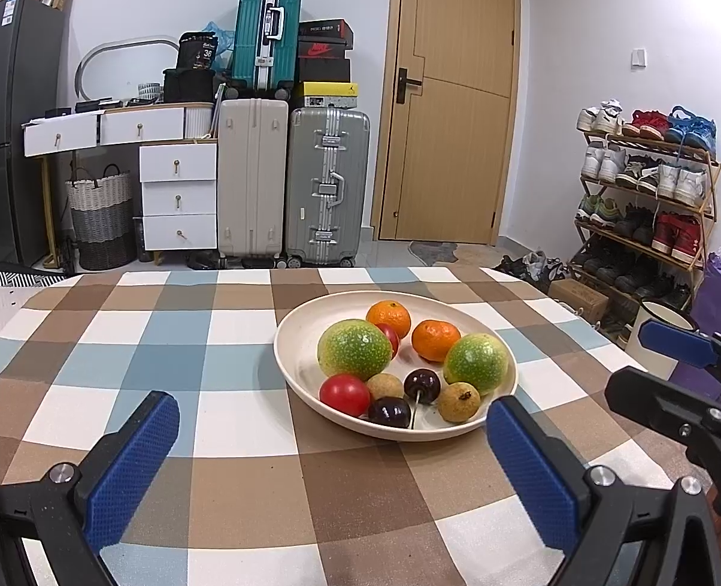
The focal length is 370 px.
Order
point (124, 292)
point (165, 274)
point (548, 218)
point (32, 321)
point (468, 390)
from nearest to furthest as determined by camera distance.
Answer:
1. point (468, 390)
2. point (32, 321)
3. point (124, 292)
4. point (165, 274)
5. point (548, 218)

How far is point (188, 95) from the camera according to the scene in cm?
128.1

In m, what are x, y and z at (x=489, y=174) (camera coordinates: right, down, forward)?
(0.875, -0.788, 2.278)

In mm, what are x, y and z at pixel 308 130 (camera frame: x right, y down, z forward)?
(-209, -675, 1416)

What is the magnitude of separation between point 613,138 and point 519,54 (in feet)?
3.846

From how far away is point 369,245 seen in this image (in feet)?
7.081

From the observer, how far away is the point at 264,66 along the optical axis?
4.259 ft

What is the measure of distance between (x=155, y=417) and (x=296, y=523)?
0.117 metres

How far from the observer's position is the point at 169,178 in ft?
4.407

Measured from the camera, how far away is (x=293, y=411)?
0.800 ft

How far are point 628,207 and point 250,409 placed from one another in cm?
172.1

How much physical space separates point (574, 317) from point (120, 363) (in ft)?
1.715

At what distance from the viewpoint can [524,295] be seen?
0.489 m

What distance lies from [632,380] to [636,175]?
1.529m

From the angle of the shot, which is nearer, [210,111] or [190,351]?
[190,351]

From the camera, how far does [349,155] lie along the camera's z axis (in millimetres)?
1495

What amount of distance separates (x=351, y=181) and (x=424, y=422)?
142.5 cm

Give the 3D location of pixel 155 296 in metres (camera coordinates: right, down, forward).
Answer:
(-0.226, 0.004, 0.363)

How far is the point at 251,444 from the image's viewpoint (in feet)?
0.688

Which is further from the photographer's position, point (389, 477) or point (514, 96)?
point (514, 96)

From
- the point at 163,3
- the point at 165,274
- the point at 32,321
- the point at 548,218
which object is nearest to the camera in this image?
the point at 32,321

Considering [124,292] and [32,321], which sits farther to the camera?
[124,292]

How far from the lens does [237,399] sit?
0.805 ft
